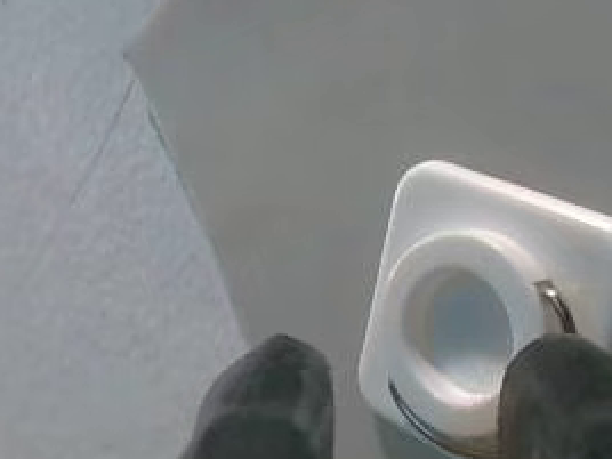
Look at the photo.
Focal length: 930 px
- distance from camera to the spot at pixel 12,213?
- Estimated at 228 mm.
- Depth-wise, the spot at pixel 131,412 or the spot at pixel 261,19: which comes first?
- The spot at pixel 261,19 is closest.
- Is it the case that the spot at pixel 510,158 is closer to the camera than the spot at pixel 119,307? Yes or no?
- yes
